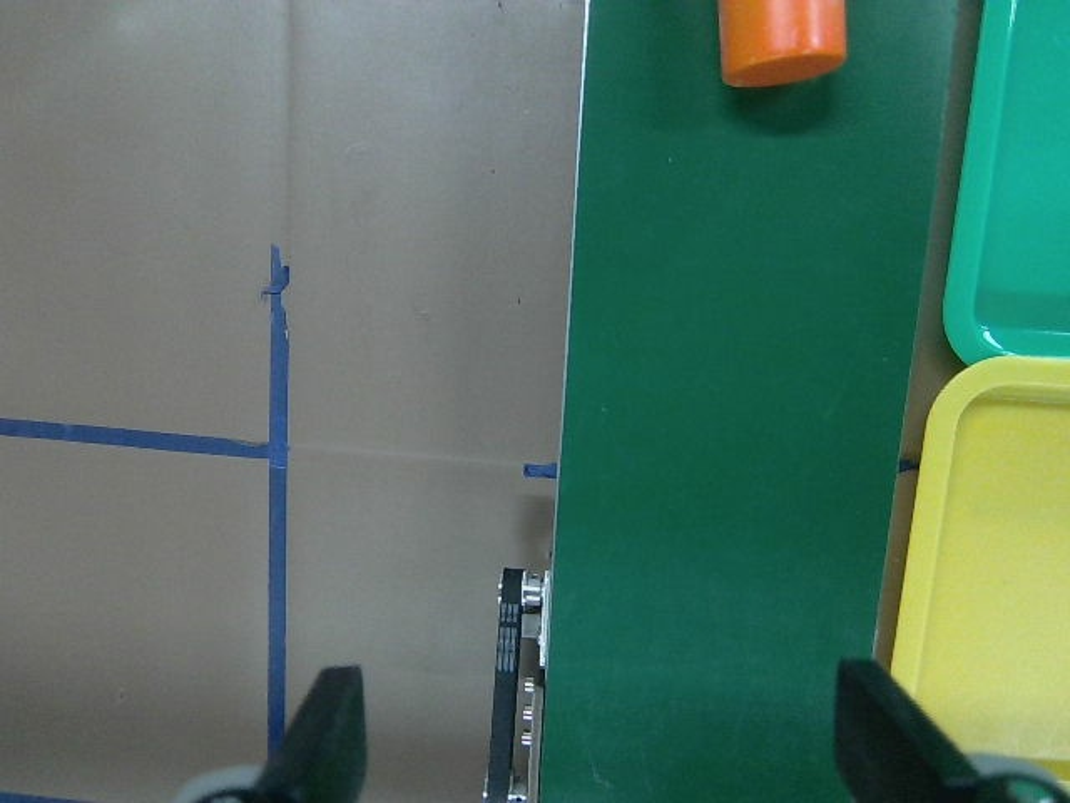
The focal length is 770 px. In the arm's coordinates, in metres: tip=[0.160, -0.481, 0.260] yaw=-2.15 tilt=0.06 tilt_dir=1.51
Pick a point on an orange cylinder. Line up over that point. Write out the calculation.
Orange cylinder: at (774, 40)
Spot straight below the gripper: (589, 479)
Gap right in the picture ≈ 0.071 m
Gap up in the picture ≈ 0.175 m
Picture right, in the arm's axes = (cos(yaw), sin(yaw)) = (cos(-2.15), sin(-2.15)) = (-0.547, -0.837)
Picture up, in the arm's axes = (-sin(yaw), cos(yaw)) = (0.837, -0.547)
Move = gap right × picture right + gap up × picture up = 0.071 × (-0.547, -0.837) + 0.175 × (0.837, -0.547) = (0.108, -0.155) m
Goal = tip + move = (0.160, -0.481) + (0.108, -0.155) = (0.268, -0.636) m
Length of the move = √(0.108² + (-0.155)²) = 0.189 m
Lined up before the move (within 0.02 m)? 0.189 ≥ 0.02, so no
